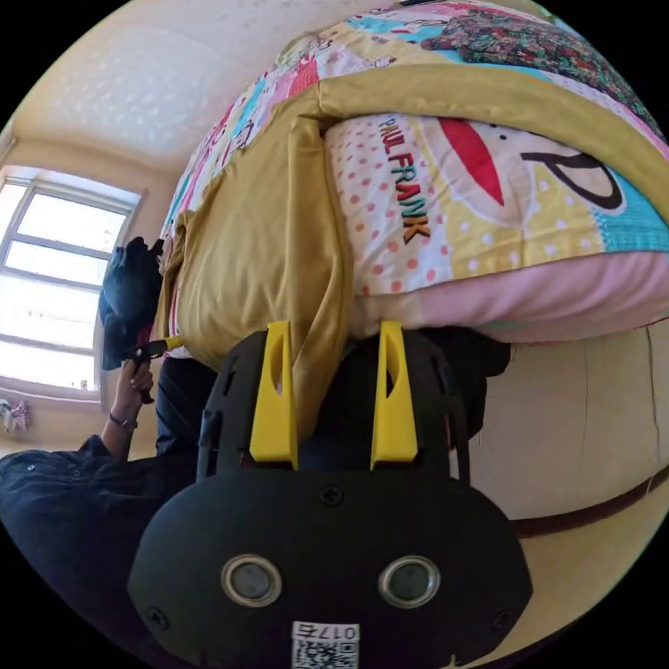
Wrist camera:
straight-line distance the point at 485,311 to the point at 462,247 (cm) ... 5.1
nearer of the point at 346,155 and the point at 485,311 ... point at 485,311
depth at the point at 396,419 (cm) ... 7.0
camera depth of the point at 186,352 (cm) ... 49.1
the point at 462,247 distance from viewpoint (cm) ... 13.4
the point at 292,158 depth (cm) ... 20.2
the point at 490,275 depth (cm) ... 12.6
